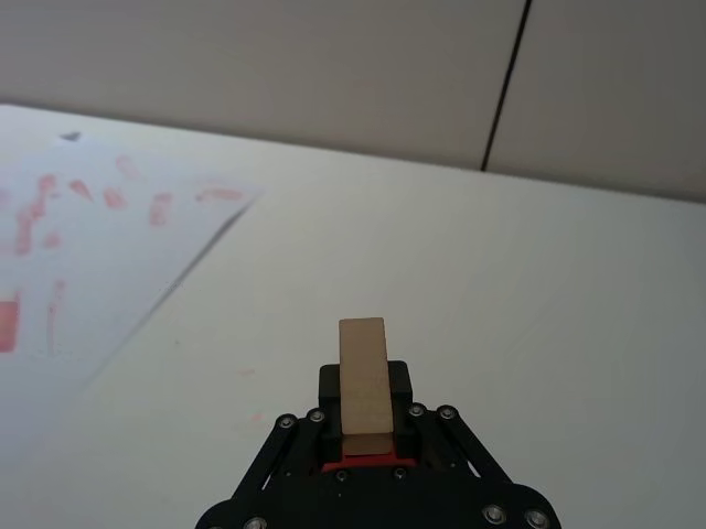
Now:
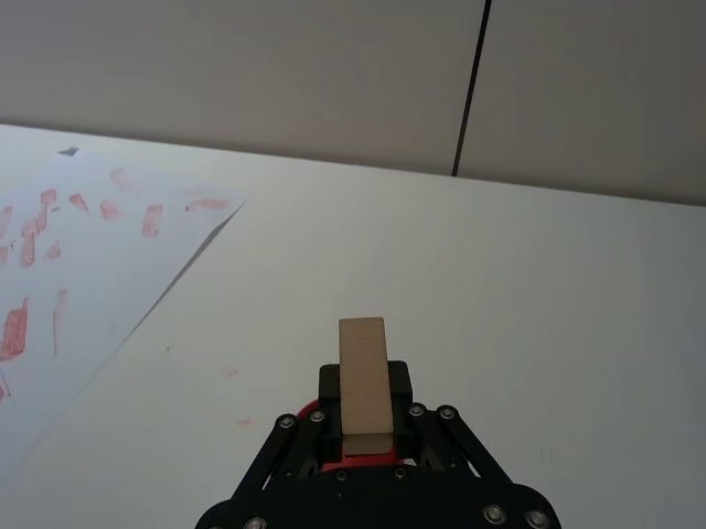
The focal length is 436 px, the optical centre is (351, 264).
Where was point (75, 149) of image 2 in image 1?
[78, 133]
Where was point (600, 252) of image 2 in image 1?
[642, 256]
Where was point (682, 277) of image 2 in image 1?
out of view
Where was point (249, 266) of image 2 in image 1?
[265, 261]
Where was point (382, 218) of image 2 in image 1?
[407, 214]
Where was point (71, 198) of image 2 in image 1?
[72, 185]
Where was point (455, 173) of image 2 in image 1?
[484, 167]
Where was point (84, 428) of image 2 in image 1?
[80, 436]
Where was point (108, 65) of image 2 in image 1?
[116, 44]
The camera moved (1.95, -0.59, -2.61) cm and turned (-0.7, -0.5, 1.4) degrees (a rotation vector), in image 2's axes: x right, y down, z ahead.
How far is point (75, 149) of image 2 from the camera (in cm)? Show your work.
Match in image 1: (78, 133)
Lens distortion: small
With the camera's turn undone = (78, 133) rotated by (0.7, 0.5, -1.4) degrees = (79, 135)
Disparity in y = 135 - 149 = -14 px
Pixels from centre = 135 - 264 = -129 px
Depth = (focal length * move down - pixels from centre * move ahead) / disparity = (436 * (-0.59) - (-129) * (-2.61)) / (-14) = (-257.24 - 336.69) / (-14) = -593.93 / (-14) = 42.4 cm
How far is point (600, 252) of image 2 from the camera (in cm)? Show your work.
Match in image 1: (642, 256)
Lens distortion: small
With the camera's turn undone = (642, 256) rotated by (0.7, 0.5, -1.4) degrees = (647, 243)
Disparity in x = 647 - 600 = 47 px
Pixels from centre = 647 - 351 = 296 px
Depth = (focal length * move right - pixels from centre * move ahead) / disparity = (436 * 1.95 - 296 * (-2.61)) / 47 = (850.2 - (-772.56)) / 47 = 1622.76 / 47 = 34.5 cm
